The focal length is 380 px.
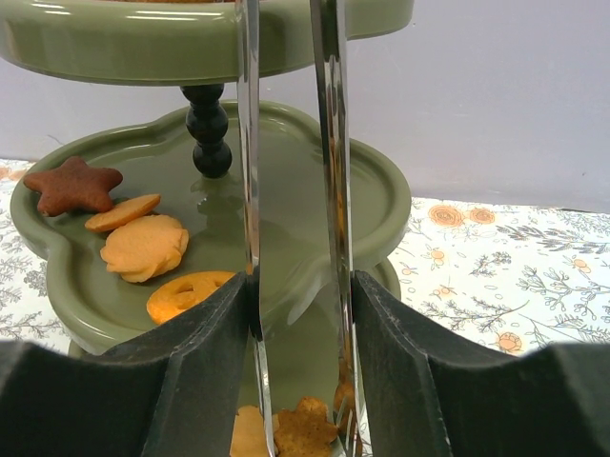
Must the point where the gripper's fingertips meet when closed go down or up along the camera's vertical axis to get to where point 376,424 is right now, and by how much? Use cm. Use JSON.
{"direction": "down", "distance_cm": 3.2}

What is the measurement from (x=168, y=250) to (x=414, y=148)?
0.33 metres

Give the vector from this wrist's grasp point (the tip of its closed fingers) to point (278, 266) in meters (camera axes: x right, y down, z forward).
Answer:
(-0.012, -0.002, 0.043)

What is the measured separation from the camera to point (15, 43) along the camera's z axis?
0.305ft

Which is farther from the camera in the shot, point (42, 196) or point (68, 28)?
point (42, 196)

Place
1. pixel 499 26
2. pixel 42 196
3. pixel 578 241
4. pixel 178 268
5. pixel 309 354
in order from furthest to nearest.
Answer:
pixel 578 241, pixel 499 26, pixel 309 354, pixel 42 196, pixel 178 268

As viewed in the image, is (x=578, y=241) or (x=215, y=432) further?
(x=578, y=241)

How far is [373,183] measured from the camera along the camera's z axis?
0.827ft

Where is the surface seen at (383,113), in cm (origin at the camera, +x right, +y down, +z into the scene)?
(8.4, -12.9, 40.4)

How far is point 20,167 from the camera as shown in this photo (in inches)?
21.22

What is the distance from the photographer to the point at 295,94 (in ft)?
1.33

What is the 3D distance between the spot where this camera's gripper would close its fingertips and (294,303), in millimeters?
23

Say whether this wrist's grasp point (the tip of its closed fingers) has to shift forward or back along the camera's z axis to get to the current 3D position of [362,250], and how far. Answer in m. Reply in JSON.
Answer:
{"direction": "forward", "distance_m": 0.046}

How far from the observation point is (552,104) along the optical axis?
0.37m

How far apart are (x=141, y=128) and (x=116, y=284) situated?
15.1 cm

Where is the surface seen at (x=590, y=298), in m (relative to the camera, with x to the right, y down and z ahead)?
(0.259, 0.060, 0.336)

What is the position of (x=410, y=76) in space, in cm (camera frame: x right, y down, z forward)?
(10.5, -15.6, 37.3)

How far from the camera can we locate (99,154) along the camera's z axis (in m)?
0.27

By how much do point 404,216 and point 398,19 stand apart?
103mm

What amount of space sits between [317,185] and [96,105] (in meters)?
0.36

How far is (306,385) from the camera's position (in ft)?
0.92

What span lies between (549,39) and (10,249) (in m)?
0.58

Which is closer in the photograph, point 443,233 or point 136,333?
point 136,333

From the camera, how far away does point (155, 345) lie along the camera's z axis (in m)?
0.08

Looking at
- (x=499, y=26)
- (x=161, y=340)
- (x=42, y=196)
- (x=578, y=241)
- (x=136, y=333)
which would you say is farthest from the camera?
(x=578, y=241)

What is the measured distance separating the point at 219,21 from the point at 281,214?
141 mm

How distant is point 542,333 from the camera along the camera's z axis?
1.022ft
